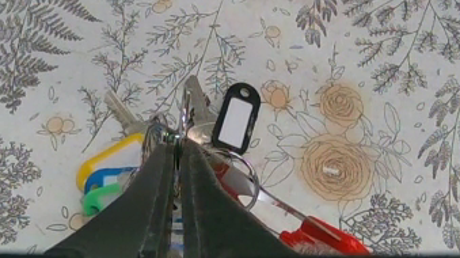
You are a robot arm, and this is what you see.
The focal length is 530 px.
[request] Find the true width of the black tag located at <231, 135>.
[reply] 2.1 centimeters.
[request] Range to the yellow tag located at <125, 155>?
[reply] 29.9 centimeters.
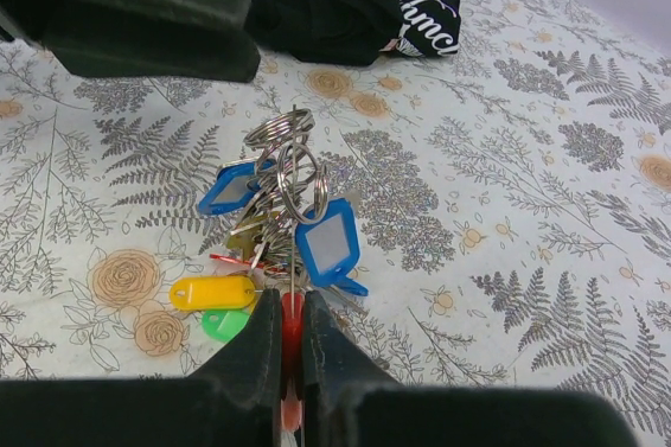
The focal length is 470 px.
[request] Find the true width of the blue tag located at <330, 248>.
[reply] 2.1 centimeters.
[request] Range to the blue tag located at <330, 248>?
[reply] 16.7 centimeters.
